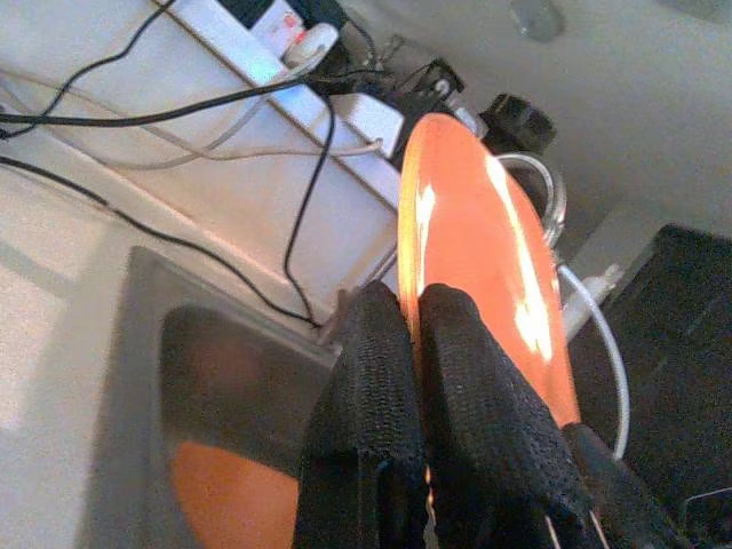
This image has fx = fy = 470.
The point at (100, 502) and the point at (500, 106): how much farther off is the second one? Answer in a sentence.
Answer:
The additional distance from the camera to the point at (500, 106), beyond the point at (100, 502), is 24.1 in.
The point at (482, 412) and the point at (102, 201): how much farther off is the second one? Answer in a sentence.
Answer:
The additional distance from the camera to the point at (102, 201), beyond the point at (482, 412), is 15.5 in.
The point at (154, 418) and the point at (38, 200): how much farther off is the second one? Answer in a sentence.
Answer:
The additional distance from the camera to the point at (38, 200), beyond the point at (154, 418), is 5.1 in.
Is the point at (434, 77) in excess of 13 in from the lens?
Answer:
yep
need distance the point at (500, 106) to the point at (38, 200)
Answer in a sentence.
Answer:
The real-world distance between the point at (500, 106) and the point at (38, 200) is approximately 27.4 in.
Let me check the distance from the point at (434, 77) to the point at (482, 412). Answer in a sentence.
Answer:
The Euclidean distance from the point at (434, 77) to the point at (482, 412) measures 32.2 in.
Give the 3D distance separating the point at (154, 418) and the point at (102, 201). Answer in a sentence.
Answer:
The distance of the point at (154, 418) from the point at (102, 201) is about 11.5 in.
